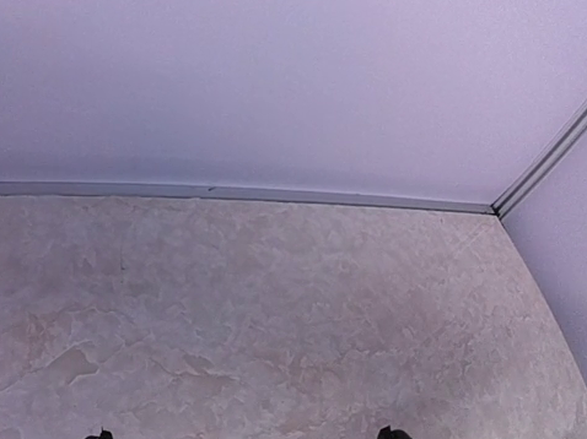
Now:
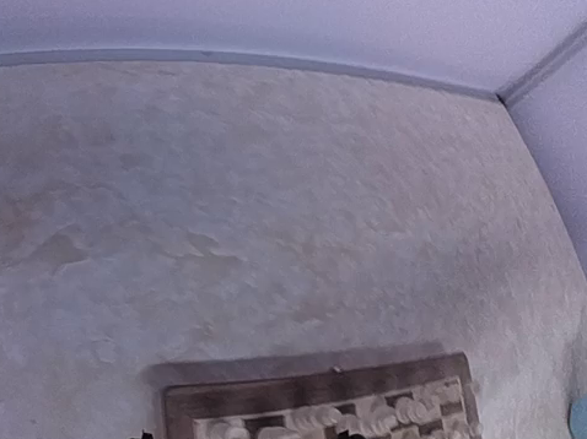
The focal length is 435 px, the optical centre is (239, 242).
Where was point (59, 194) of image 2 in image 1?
[76, 314]
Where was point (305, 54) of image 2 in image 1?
[301, 186]
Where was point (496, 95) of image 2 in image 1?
[490, 207]
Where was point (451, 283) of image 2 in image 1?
[434, 395]
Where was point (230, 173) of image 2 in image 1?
[226, 302]
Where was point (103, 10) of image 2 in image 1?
[119, 149]
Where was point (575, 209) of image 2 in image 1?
[570, 309]
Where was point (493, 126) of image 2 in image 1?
[484, 240]
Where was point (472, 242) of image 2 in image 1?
[457, 354]
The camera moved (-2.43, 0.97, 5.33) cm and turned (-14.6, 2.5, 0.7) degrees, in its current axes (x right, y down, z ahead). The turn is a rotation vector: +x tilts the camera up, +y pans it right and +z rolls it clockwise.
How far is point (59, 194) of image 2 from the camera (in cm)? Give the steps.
Same point in image 1: (76, 314)
Lens distortion: too large to triangulate
Estimated depth: about 31.4 cm
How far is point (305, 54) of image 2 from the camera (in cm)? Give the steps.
Same point in image 1: (301, 186)
Lens distortion: too large to triangulate
Estimated depth: about 51.7 cm
